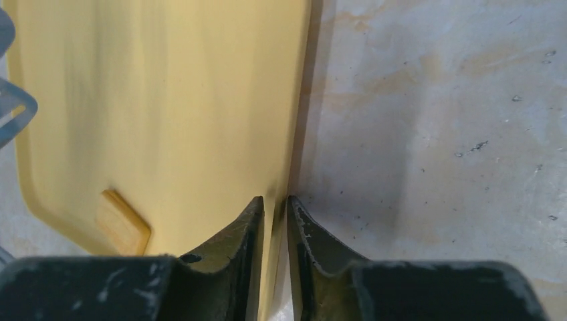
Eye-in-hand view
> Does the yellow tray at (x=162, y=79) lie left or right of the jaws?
Left
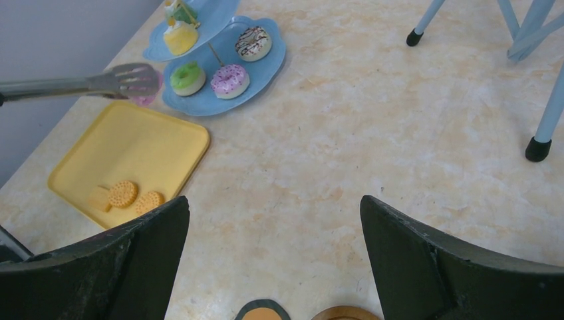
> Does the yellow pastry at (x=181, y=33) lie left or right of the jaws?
Left
